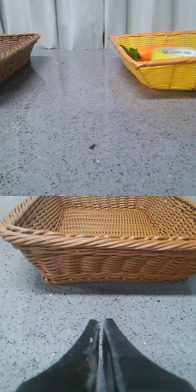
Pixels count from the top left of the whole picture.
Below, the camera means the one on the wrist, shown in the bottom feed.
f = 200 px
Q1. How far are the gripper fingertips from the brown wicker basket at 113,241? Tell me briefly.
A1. Around 8.8 cm, I'd say.

